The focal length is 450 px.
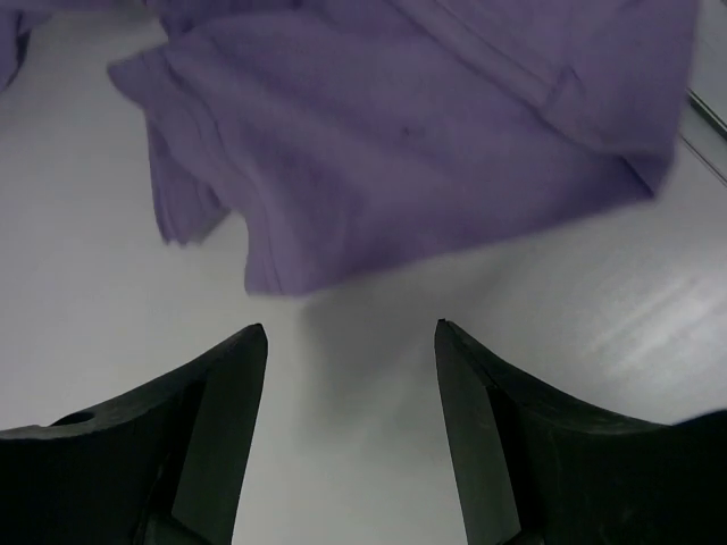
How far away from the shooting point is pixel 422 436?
186 mm

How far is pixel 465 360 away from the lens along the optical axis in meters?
0.109

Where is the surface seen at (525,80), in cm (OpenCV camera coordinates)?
(5.1, -6.2, 14.1)

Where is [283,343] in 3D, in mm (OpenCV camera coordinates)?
(-34, 29, 193)

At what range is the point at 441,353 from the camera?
144 mm

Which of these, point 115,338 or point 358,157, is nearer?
point 358,157

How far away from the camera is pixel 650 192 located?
0.471 ft

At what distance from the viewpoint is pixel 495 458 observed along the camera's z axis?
0.272 feet

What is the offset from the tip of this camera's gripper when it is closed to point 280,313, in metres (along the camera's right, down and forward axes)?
(-0.030, -0.003, 0.041)

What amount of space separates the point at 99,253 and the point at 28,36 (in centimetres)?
9.7

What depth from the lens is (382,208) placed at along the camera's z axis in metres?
0.163

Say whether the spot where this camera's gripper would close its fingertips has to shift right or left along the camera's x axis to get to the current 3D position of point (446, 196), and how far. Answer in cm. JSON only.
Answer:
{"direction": "right", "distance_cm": 3.4}

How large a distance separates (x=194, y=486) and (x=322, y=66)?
138mm

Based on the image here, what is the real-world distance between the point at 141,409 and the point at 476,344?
0.082 meters

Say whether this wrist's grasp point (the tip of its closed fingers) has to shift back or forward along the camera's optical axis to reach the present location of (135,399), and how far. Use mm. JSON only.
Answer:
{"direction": "back", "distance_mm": 62}

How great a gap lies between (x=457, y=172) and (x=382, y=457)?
4.85 inches

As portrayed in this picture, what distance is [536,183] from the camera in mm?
149

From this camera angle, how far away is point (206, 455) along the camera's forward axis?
9.4 centimetres

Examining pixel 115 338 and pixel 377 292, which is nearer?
pixel 377 292

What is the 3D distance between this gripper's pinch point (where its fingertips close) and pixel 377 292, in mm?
32

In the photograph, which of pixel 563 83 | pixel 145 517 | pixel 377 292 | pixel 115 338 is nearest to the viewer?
pixel 145 517

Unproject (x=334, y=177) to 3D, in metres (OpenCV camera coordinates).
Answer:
(-0.011, -0.036, 0.166)

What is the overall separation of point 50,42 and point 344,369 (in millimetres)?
188

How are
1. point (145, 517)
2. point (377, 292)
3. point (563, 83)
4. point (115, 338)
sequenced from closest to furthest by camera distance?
1. point (145, 517)
2. point (563, 83)
3. point (377, 292)
4. point (115, 338)

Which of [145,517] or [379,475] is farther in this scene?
[379,475]

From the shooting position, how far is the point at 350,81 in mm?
158
